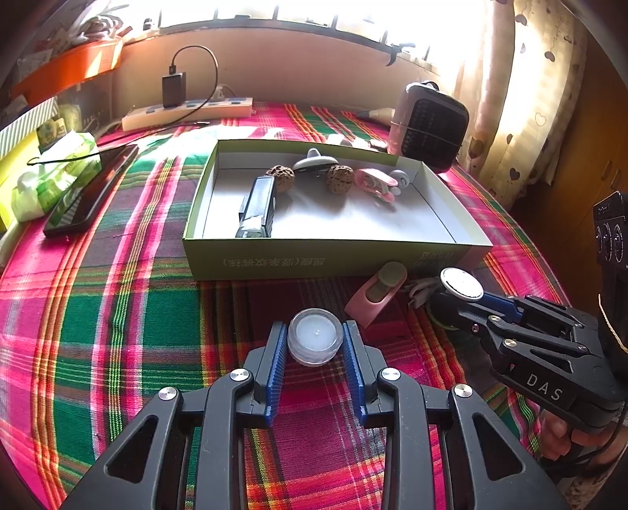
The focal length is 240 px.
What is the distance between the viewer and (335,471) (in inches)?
3.42

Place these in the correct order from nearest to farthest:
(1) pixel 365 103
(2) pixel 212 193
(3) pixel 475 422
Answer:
(3) pixel 475 422 < (2) pixel 212 193 < (1) pixel 365 103

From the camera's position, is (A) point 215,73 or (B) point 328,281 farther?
(A) point 215,73

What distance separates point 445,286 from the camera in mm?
136

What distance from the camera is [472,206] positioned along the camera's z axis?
303mm

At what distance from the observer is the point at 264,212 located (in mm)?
148

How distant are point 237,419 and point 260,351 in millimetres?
35

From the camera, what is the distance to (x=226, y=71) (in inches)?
15.46

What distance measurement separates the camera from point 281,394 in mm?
110

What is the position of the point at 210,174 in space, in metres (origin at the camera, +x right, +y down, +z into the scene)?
(-0.088, -0.078, 0.181)

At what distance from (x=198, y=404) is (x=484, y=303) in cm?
17.8

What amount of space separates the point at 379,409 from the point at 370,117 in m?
0.58

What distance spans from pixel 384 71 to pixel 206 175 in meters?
0.59

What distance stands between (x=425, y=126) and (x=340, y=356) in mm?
320

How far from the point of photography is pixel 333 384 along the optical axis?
118mm

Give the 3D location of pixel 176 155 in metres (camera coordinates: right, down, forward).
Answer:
(-0.168, -0.136, 0.237)

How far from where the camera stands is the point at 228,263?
131 mm

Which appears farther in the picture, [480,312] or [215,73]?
[215,73]

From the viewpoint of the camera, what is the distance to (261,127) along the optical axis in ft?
1.03

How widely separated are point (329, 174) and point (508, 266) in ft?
0.79

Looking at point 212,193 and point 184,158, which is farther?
point 184,158

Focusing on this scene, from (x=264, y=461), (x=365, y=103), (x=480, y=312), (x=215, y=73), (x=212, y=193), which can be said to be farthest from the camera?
(x=365, y=103)

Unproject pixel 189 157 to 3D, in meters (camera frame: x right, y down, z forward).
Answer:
(-0.147, -0.129, 0.237)
